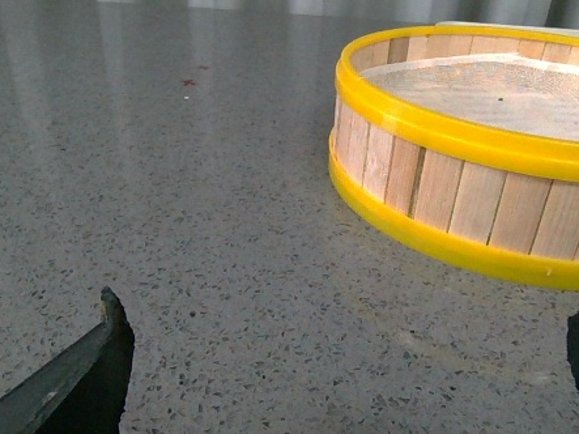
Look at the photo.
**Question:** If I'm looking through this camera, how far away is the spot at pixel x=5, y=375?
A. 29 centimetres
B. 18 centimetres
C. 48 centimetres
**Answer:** B.

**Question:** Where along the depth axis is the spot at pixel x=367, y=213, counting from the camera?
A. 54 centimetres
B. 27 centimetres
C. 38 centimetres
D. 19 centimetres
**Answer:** B.

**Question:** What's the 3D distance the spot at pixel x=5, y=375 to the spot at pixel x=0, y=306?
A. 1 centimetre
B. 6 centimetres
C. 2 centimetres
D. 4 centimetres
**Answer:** D.

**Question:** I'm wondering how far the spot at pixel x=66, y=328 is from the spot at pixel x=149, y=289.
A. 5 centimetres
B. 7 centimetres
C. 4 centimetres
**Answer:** C.

